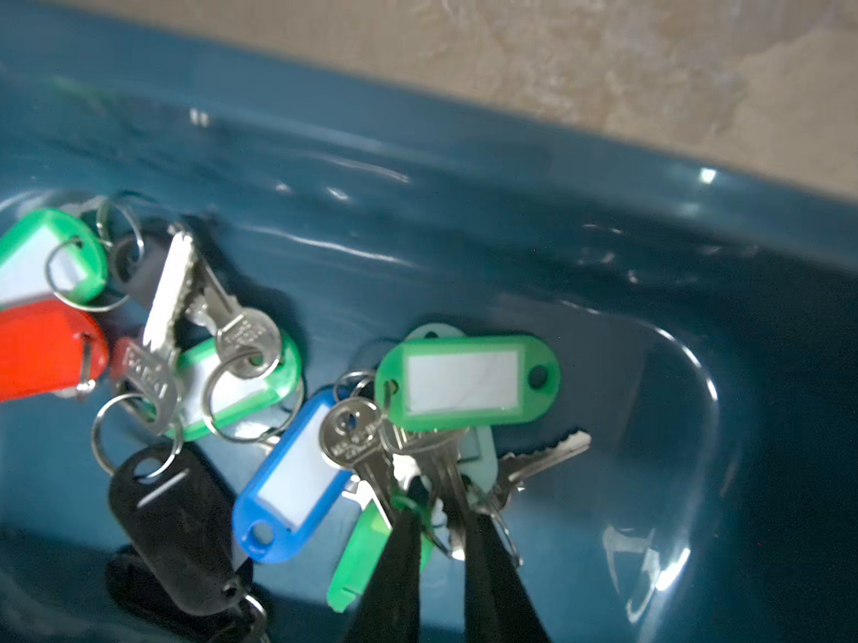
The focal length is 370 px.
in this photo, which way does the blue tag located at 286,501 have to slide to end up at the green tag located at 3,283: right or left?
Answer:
left
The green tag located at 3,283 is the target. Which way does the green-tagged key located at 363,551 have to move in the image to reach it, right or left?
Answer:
left
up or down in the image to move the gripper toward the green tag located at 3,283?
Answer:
up
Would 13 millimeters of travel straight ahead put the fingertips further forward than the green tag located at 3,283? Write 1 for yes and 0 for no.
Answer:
0
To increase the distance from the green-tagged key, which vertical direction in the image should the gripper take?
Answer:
up
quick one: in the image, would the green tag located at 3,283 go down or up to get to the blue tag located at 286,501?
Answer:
down
